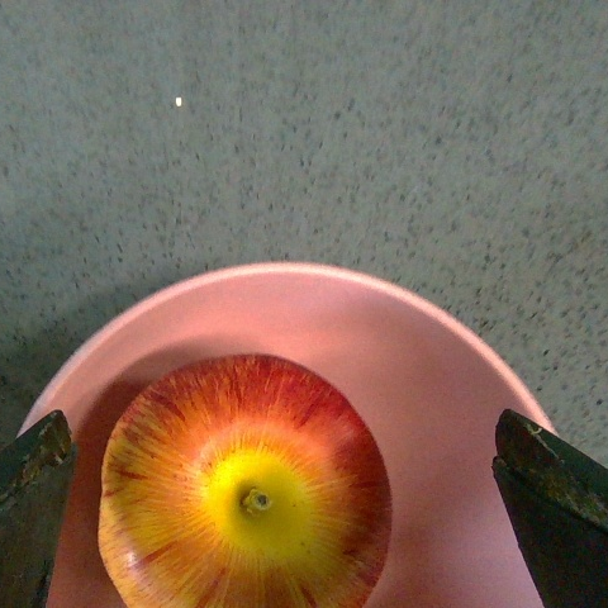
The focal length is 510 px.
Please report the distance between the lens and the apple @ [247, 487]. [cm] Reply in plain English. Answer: Roughly 10.9cm from the viewpoint.
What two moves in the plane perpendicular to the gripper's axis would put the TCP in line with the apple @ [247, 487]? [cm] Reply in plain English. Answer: Correction is 0.5cm to the left and 1.8cm down.
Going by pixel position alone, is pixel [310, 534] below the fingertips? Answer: Yes.
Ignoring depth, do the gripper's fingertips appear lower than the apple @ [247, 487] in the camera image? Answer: No.
